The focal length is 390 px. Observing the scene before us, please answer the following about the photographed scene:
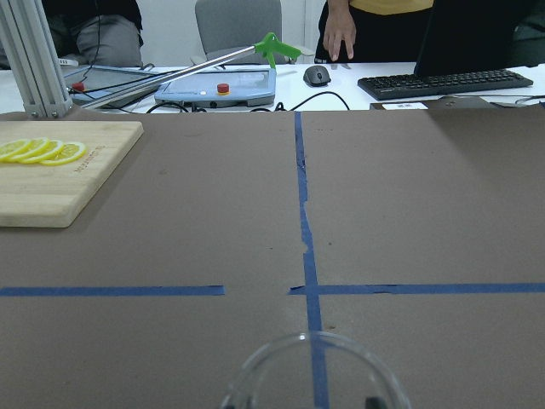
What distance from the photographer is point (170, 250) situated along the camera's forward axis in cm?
36.5

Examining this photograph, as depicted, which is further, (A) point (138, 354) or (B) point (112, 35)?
(B) point (112, 35)

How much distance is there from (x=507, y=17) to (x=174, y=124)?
588mm

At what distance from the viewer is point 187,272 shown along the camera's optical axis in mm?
340

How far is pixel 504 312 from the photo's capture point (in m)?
0.30

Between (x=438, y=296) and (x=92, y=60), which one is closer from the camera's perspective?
(x=438, y=296)

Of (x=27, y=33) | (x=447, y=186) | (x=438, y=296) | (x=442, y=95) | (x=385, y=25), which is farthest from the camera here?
(x=385, y=25)

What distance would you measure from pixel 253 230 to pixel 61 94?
1.419 feet

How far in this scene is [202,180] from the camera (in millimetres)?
471

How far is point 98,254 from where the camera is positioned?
14.21 inches

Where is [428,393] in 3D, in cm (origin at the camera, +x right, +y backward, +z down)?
(9.7, -24.5, 11.9)

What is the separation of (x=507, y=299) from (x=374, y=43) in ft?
3.92

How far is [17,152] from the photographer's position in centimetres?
47.5

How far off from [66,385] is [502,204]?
42.7cm

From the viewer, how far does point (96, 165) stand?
46.9 cm

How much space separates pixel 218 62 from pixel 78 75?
394 millimetres

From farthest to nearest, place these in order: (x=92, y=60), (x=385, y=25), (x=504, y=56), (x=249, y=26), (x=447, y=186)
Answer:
(x=249, y=26) > (x=92, y=60) > (x=385, y=25) > (x=504, y=56) > (x=447, y=186)

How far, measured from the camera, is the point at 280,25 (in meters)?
2.04

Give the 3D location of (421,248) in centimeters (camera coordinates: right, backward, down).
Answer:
(13.5, -36.1, 4.1)

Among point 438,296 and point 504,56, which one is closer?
point 438,296

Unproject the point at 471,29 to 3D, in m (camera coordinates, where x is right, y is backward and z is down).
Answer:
(0.330, -0.656, -0.290)

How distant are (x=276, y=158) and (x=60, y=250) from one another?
0.27 m

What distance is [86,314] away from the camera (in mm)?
302
